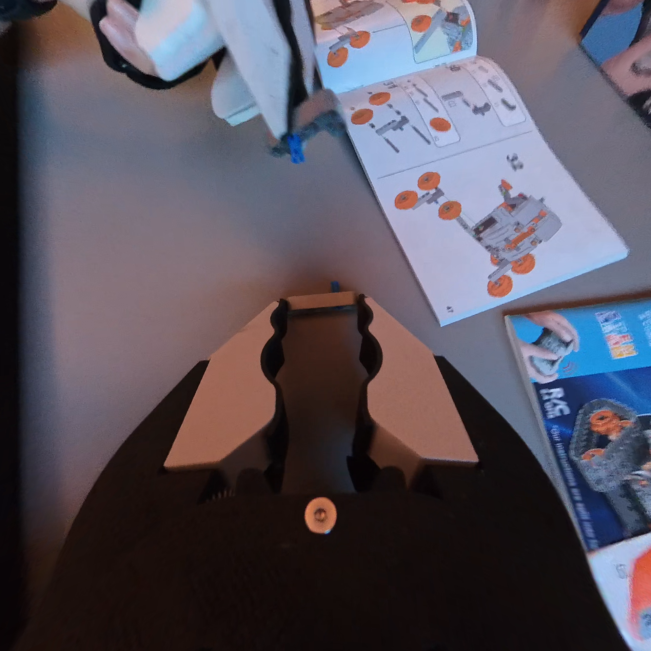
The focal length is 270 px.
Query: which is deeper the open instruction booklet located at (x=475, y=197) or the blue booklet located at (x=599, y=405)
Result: The open instruction booklet
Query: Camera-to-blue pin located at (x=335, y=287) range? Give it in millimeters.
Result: About 155 mm
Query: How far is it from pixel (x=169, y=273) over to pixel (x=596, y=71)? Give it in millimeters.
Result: About 340 mm
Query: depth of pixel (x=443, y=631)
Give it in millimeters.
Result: About 38 mm
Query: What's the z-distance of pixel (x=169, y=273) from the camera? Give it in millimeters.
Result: About 162 mm
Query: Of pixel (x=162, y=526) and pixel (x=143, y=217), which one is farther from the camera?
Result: Pixel (x=143, y=217)
